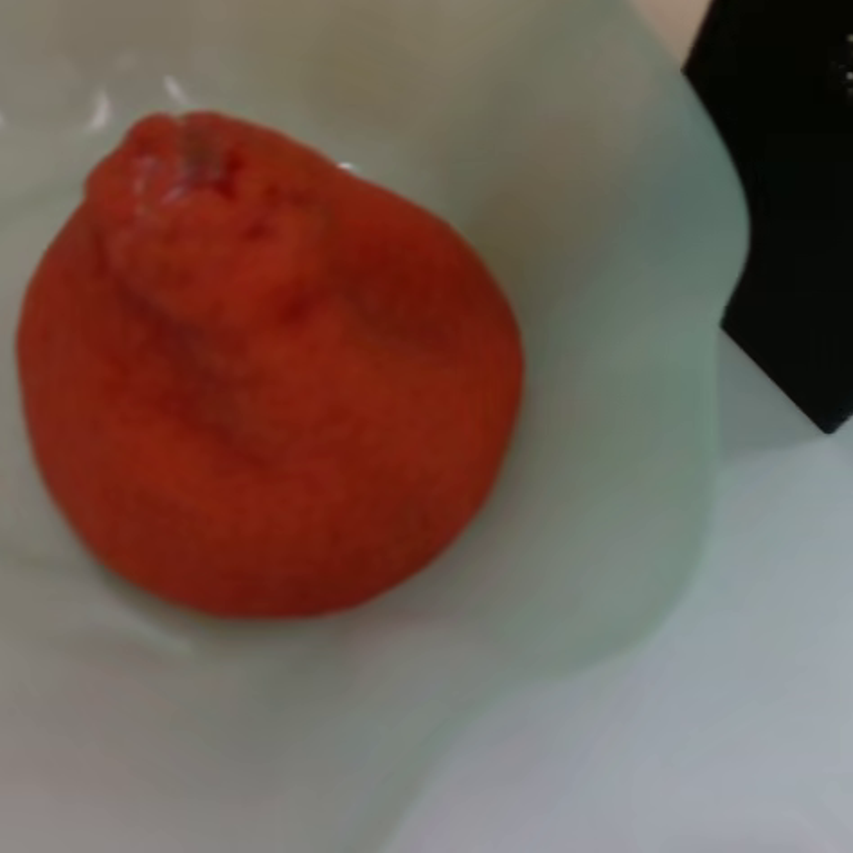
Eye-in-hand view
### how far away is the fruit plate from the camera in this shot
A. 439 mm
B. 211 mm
B. 211 mm

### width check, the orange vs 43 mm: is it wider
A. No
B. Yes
B. Yes

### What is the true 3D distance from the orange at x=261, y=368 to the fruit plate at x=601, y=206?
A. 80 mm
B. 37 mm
A. 80 mm

